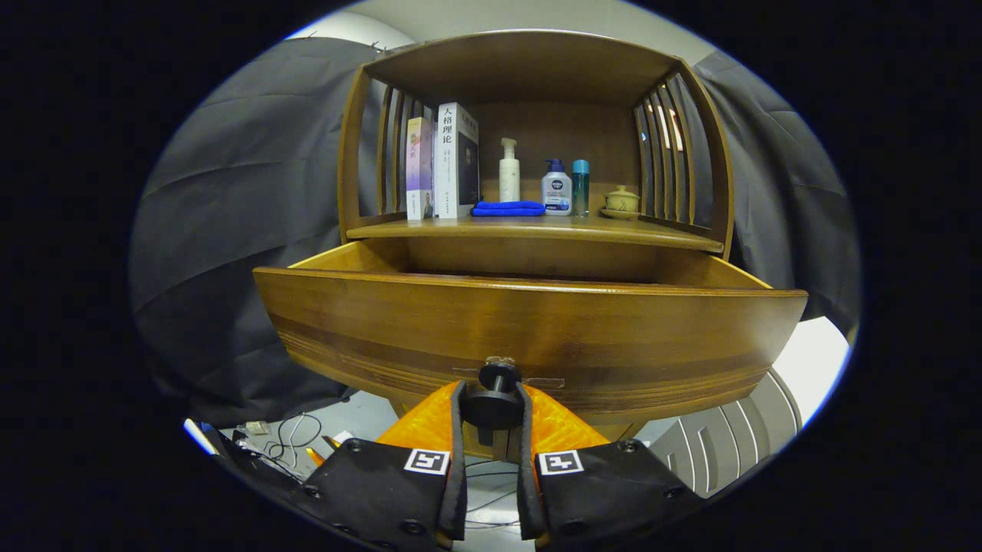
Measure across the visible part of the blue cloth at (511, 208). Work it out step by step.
Physical size ≈ 13.3 cm
Edges: (472, 209), (545, 208)
Size in the image = √((545 − 472)² + (209 − 208)²) = 73 px
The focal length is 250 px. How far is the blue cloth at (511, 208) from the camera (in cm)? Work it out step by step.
Distance = focal length × physical size ÷ size in the image = 250 × 13.3 ÷ 73 = 45.5 cm
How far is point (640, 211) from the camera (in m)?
0.509
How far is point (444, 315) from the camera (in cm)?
15.1
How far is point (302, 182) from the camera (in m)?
0.607
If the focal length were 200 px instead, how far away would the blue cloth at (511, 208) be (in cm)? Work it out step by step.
Distance = focal length × physical size ÷ size in the image = 200 × 13.3 ÷ 73 = 36.4 cm
